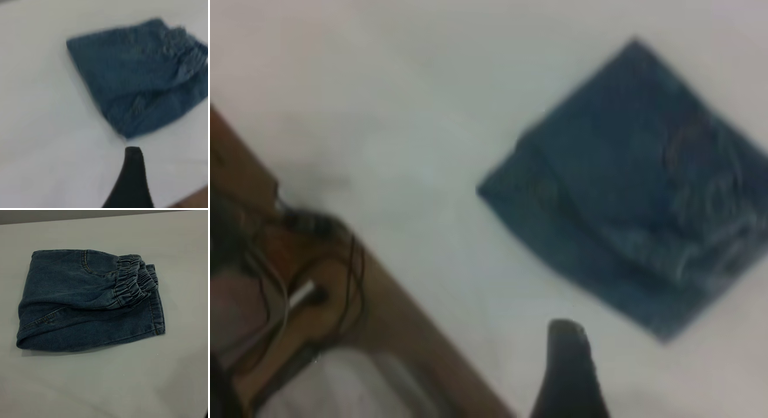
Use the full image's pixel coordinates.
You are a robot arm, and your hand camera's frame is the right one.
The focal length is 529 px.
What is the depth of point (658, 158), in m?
0.56
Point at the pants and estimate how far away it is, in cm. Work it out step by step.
Location: (628, 184)
Edges: (549, 113), (734, 279)
Size in pixels = √((734 - 549)² + (279 - 113)²) = 249 px
Actual size ≈ 25.4 cm
Distance from the camera = focal length × actual size / size in pixels = 529 × 25.4 / 249 = 54.0 cm
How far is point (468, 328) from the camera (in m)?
0.54
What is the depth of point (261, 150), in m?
0.64
